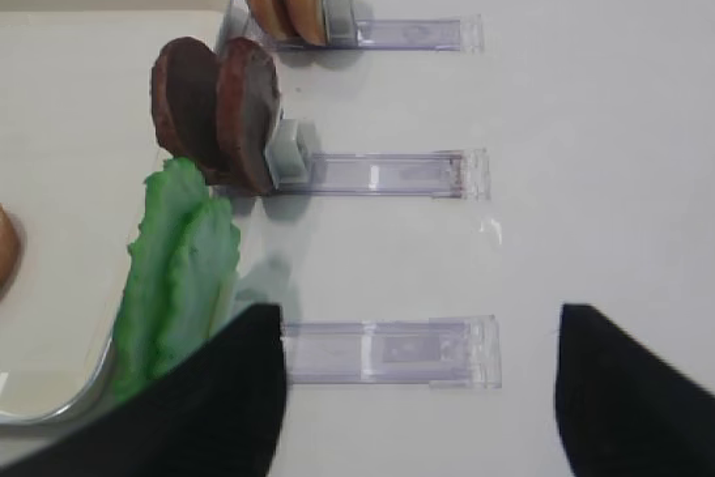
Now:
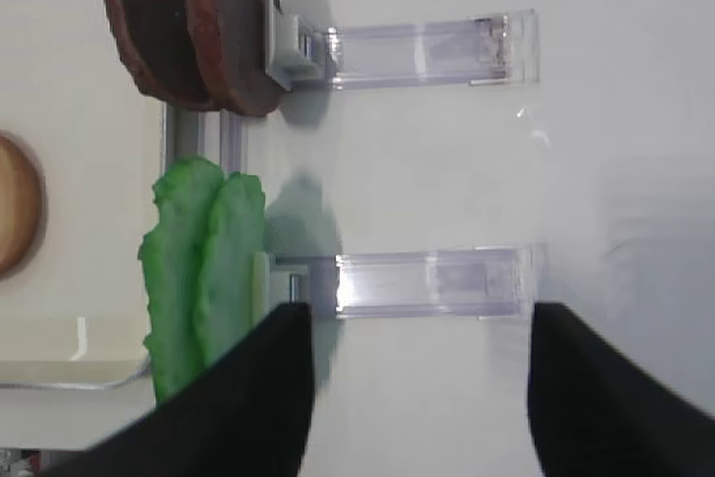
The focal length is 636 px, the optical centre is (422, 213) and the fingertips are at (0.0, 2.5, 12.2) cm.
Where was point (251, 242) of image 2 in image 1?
[222, 270]
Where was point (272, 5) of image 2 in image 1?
[278, 117]
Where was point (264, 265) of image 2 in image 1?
[231, 292]
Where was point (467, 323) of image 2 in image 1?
[417, 390]
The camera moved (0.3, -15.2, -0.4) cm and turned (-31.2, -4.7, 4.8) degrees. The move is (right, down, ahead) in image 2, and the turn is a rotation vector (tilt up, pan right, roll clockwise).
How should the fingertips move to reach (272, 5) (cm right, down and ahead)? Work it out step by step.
Same point in image 1: (278, 117)
Lens distortion: small
With the camera's turn undone = (278, 117) rotated by (31.2, 4.7, -4.8) degrees = (275, -294)
Disparity in y = -294 - 5 = -299 px
Pixels from centre = -294 - 213 = -507 px
Depth = (focal length * move down - pixels from centre * move ahead) / disparity = (636 * (-15.2) - (-507) * (-0.4)) / (-299) = (-9667.2 - 202.8) / (-299) = -9870 / (-299) = 33.0 cm
Right of the camera = (x - centre x) * depth / focal length = (272 - 422) * 33.0 / 636 = -7.8 cm
Down from the camera = (y - centre y) * depth / focal length = (5 - 213) * 33.0 / 636 = -10.8 cm
From the fingertips = (right, down, depth) - fingertips = (-7.8, -10.8, 33.0) - (0.0, 2.5, 12.2) = (-7.8, -13.3, 20.8) cm
Is that point where the fingertips would close? no
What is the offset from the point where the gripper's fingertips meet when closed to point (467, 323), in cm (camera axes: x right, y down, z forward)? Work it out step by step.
Same point in image 1: (417, 390)
Lens distortion: small
With the camera's turn undone = (417, 390) rotated by (31.2, 4.7, -4.8) degrees = (471, 33)
Disparity in y = 33 - 323 = -290 px
Pixels from centre = 33 - 213 = -180 px
Depth = (focal length * move down - pixels from centre * move ahead) / disparity = (636 * (-15.2) - (-180) * (-0.4)) / (-290) = (-9667.2 - 72) / (-290) = -9739.2 / (-290) = 33.6 cm
Right of the camera = (x - centre x) * depth / focal length = (467 - 422) * 33.6 / 636 = 2.4 cm
Down from the camera = (y - centre y) * depth / focal length = (323 - 213) * 33.6 / 636 = 5.8 cm
From the fingertips = (right, down, depth) - fingertips = (2.4, 5.8, 33.6) - (0.0, 2.5, 12.2) = (2.4, 3.3, 21.4) cm
Is that point where the fingertips would close? no
